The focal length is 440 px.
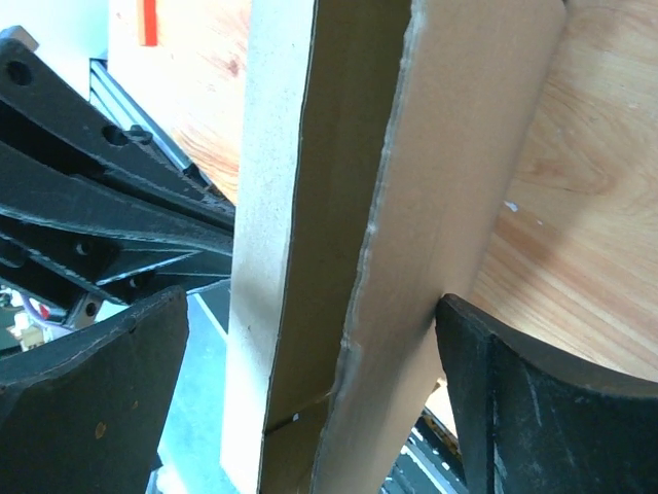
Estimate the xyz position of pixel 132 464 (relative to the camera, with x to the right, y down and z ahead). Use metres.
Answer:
(-0.048, 0.053, 0.107)

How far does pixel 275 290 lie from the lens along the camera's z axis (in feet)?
0.355

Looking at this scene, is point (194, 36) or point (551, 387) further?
point (194, 36)

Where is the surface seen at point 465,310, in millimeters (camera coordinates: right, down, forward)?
(37, 17, 121)

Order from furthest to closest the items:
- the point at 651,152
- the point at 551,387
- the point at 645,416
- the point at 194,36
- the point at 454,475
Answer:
the point at 194,36, the point at 454,475, the point at 651,152, the point at 551,387, the point at 645,416

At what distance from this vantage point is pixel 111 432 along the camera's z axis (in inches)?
3.82

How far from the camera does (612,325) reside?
0.621 feet

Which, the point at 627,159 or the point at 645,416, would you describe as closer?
the point at 645,416

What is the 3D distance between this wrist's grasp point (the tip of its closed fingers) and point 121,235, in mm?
68

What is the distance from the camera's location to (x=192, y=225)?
15.9 cm

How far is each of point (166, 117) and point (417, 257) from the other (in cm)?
45.7

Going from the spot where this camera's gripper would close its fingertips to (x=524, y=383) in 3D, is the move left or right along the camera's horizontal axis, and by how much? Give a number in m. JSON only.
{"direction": "right", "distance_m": 0.042}

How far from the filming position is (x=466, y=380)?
11.4 cm

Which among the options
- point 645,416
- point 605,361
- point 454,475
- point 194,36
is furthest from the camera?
point 194,36

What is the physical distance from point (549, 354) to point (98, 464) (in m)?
0.097

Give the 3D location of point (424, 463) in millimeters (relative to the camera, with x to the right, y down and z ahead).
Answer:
(62, 141, 287)

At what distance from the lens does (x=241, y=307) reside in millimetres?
120

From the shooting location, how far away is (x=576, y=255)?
0.642 feet

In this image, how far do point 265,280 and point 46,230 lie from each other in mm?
99

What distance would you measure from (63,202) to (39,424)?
91 millimetres

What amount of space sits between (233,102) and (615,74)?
0.300 metres

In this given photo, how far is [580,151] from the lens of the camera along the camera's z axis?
0.188 m

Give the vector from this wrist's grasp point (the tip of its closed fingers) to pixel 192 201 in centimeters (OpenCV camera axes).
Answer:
(-4.4, -3.4, 1.3)

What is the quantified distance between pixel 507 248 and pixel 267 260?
0.502 ft

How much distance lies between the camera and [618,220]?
0.181 metres

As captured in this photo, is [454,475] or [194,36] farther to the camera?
[194,36]

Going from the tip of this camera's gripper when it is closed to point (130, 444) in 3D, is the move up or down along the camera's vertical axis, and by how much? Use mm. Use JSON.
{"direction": "down", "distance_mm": 30}
